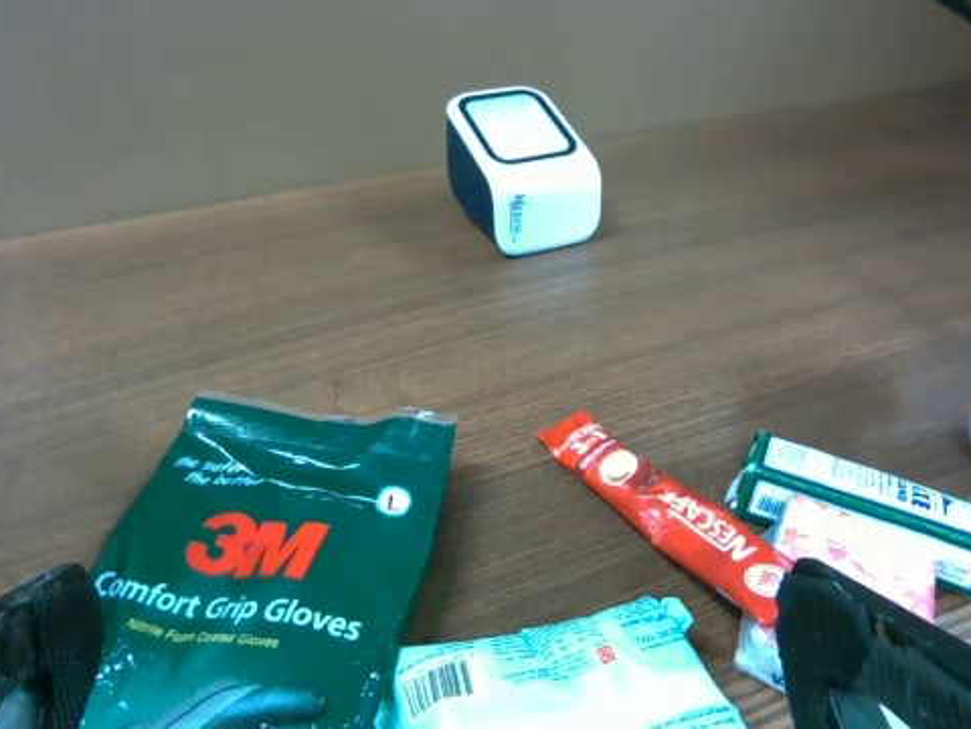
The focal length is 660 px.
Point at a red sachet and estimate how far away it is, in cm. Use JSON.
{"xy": [680, 519], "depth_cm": 26.8}
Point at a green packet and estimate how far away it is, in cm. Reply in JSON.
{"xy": [263, 559], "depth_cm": 26.0}
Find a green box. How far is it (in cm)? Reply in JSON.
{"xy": [789, 468], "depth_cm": 27.9}
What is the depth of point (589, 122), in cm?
66.5
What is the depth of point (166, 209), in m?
0.565
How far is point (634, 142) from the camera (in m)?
0.668
